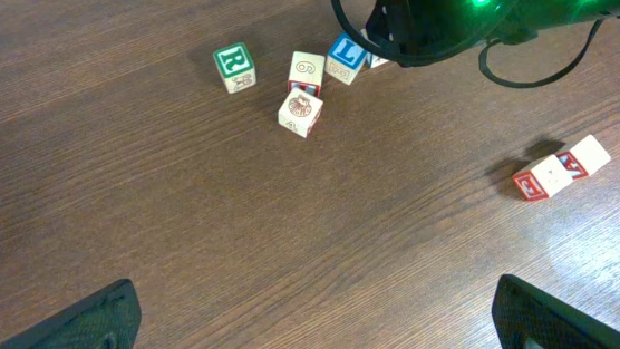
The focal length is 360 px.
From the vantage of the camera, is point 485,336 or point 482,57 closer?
point 485,336

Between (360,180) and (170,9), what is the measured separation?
26.2cm

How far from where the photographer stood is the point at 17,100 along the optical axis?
339 mm

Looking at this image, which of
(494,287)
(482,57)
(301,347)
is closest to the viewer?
(301,347)

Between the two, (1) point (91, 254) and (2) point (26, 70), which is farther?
(2) point (26, 70)

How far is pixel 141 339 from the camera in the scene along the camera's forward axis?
0.983 ft

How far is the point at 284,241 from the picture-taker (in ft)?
1.067

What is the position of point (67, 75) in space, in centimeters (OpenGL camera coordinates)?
(-23.2, 9.5, -34.8)

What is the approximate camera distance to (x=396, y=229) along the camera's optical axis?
0.334m

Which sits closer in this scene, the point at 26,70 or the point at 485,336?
the point at 485,336

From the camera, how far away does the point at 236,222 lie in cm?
32.6

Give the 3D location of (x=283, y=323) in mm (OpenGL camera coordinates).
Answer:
(-22, -127, -309)

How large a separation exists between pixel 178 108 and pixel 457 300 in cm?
31.3

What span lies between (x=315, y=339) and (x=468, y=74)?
304 mm

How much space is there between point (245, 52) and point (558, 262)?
353 mm

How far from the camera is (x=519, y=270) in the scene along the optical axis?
333 millimetres

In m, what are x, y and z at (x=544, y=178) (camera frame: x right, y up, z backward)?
(0.213, -0.004, -0.321)

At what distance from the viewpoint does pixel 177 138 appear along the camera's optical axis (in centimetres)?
34.1

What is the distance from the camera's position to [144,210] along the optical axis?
0.324 meters

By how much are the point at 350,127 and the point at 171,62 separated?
0.618ft

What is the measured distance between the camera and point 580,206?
0.351m

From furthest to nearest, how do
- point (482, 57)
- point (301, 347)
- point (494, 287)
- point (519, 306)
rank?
point (482, 57), point (494, 287), point (301, 347), point (519, 306)

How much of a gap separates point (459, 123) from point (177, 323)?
12.66 inches
